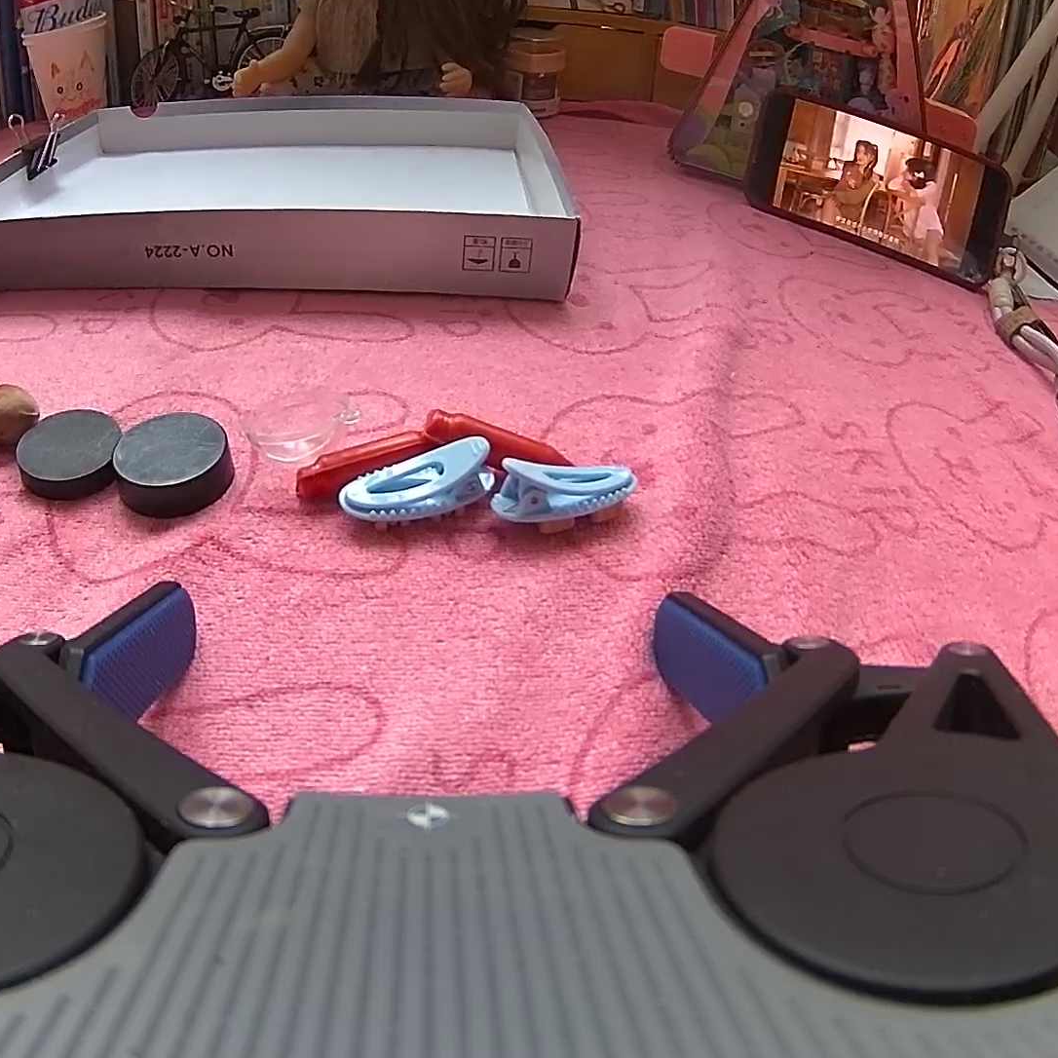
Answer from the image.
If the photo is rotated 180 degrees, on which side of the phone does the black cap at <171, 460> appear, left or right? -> right
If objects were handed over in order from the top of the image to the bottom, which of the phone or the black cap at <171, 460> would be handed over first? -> the phone
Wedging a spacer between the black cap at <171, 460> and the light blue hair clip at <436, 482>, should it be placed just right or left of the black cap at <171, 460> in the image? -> right
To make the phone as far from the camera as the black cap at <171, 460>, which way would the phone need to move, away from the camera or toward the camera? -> toward the camera
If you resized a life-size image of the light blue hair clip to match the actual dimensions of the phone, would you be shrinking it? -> no
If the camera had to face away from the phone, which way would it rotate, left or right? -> left
